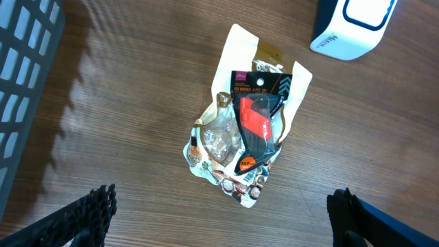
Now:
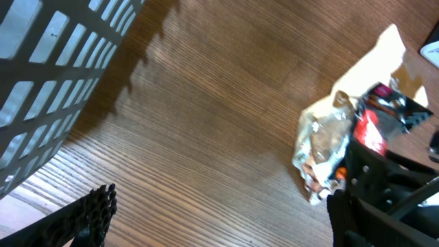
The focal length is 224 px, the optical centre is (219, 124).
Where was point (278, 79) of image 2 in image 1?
[195, 110]
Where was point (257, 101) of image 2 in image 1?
[182, 136]
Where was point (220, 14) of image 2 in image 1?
[121, 71]
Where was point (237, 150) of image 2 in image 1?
[179, 187]
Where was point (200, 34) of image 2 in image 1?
[108, 94]
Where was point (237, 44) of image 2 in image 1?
[146, 92]
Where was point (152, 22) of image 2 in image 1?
[59, 97]
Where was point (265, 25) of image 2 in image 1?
[166, 68]
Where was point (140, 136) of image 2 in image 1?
hidden
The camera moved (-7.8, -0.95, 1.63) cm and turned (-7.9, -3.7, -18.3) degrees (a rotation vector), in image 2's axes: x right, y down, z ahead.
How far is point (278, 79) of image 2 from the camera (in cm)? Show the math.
Same point in image 1: (195, 110)
Lens distortion: small
With the camera's turn undone = (195, 110) rotated by (7.9, 3.7, 18.3) degrees = (220, 74)
Disparity in x = 220 - 278 = -58 px
Pixels from centre = 220 - 219 = 1 px
Depth = (focal length · move right - pixels from centre · move ahead) / disparity = (224 · (-7.8) - 1 · 1.63) / (-58) = (-1747.2 - 1.63) / (-58) = -1748.83 / (-58) = 30.2 cm
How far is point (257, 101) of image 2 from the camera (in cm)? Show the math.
Same point in image 1: (182, 136)
Lens distortion: small
With the camera's turn undone = (182, 136) rotated by (7.9, 3.7, 18.3) degrees = (199, 96)
Disparity in x = 199 - 257 = -58 px
Pixels from centre = 199 - 219 = -20 px
Depth = (focal length · move right - pixels from centre · move ahead) / disparity = (224 · (-7.8) - (-20) · 1.63) / (-58) = (-1747.2 - (-32.6)) / (-58) = -1714.6 / (-58) = 29.6 cm
